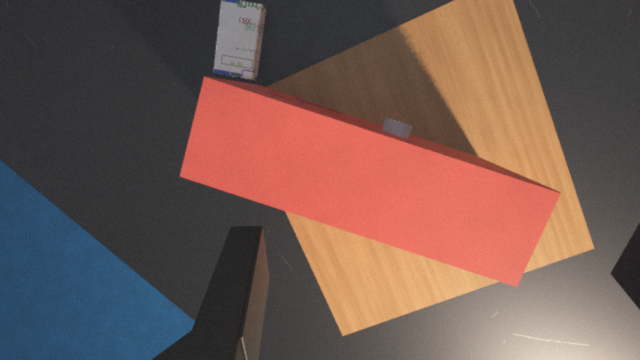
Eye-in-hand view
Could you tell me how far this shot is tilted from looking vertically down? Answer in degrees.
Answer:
12 deg.
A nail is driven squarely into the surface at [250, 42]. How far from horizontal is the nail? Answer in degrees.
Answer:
88 deg.
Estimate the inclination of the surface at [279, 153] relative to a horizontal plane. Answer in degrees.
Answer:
0 deg.
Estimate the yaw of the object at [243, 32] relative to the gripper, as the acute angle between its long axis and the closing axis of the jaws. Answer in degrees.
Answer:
79 deg.
